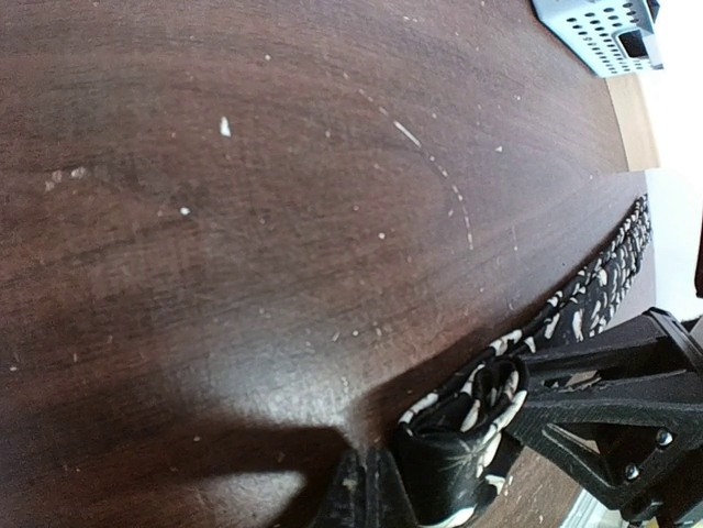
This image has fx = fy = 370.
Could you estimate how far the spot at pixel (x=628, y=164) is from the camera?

around 0.389 metres

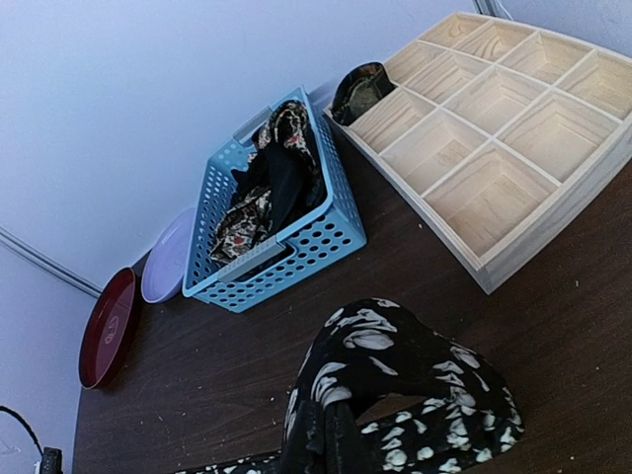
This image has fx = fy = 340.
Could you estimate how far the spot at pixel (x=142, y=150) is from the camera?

around 0.585 metres

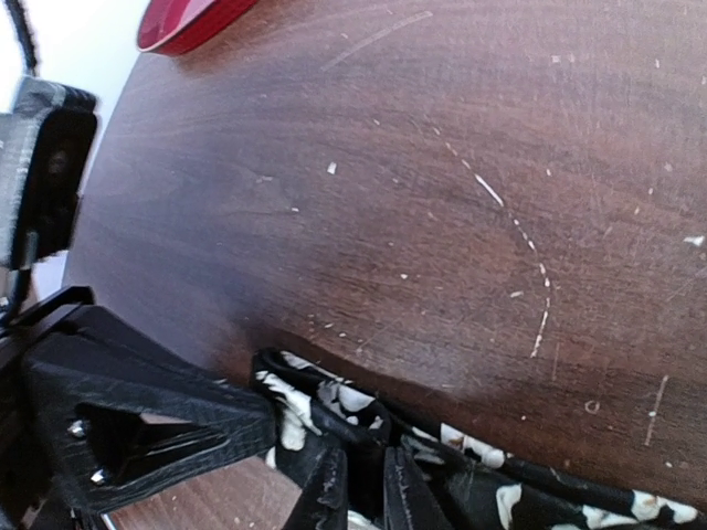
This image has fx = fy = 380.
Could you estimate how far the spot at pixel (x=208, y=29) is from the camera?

around 0.218 metres

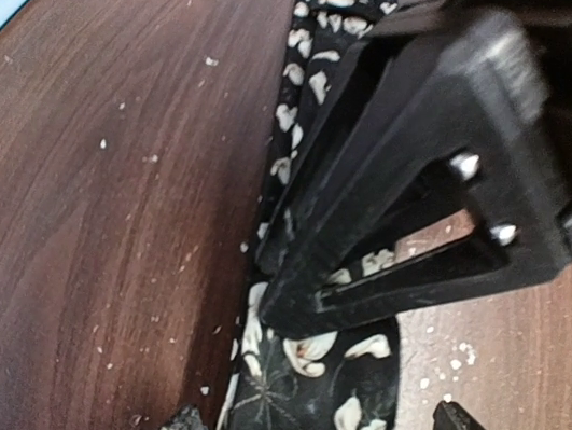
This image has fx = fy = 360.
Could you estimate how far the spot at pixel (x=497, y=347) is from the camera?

around 0.135 metres

